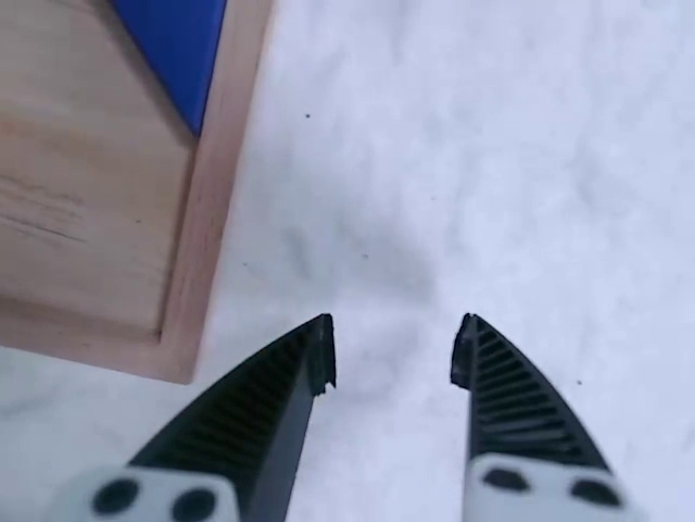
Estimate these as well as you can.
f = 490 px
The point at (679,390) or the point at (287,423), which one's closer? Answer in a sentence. Between the point at (287,423) and the point at (679,390), the lens is nearest to the point at (287,423).
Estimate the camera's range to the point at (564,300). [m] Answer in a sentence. Relative to the camera, the point at (564,300) sits at a depth of 0.133 meters.
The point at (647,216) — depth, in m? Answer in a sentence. Looking through the camera, the point at (647,216) is about 0.129 meters away.
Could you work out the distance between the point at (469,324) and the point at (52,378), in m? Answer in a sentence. In the real scene, the point at (469,324) and the point at (52,378) are separated by 0.110 meters, point to point.
